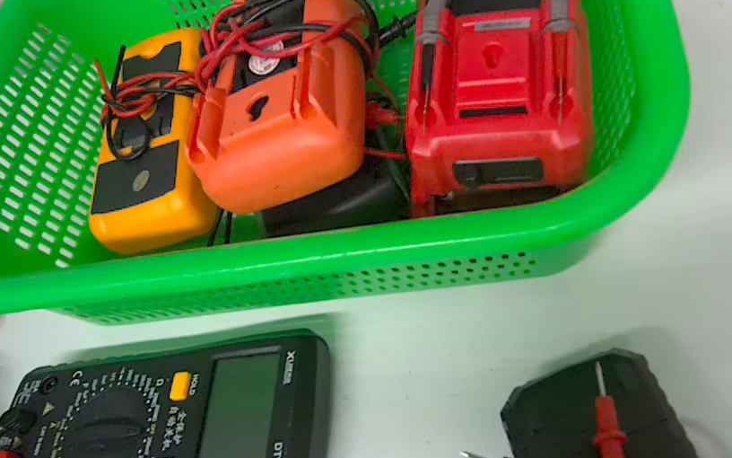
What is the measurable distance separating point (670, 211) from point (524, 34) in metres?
0.12

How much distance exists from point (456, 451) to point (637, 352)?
0.309 ft

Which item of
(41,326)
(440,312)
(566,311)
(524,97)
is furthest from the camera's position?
(41,326)

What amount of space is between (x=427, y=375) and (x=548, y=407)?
0.07 m

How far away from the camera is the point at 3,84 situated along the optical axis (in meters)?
0.39

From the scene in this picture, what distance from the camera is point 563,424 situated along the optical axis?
228mm

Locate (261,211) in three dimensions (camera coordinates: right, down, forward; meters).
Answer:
(-0.050, -0.008, 0.319)

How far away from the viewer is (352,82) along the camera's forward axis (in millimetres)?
294

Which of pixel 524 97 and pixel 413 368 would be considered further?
pixel 413 368

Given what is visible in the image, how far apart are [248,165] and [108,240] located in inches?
5.20

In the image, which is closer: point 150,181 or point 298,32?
point 298,32

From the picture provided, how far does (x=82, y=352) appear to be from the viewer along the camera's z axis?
37.6 cm

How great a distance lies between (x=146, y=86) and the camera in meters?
0.40

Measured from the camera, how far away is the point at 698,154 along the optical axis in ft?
1.00

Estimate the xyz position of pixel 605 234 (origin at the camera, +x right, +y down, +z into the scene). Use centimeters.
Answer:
(12.5, 0.3, 29.9)

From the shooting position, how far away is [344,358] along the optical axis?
31.5 cm

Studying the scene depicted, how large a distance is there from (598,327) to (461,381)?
0.07 metres

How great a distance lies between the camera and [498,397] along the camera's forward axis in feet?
0.91

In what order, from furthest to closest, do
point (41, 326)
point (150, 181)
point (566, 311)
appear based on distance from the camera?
1. point (41, 326)
2. point (150, 181)
3. point (566, 311)

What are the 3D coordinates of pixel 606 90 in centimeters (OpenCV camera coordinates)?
(11.2, -5.9, 26.7)

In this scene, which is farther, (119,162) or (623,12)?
(119,162)

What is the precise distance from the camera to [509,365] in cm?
28.2

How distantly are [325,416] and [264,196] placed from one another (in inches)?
4.01
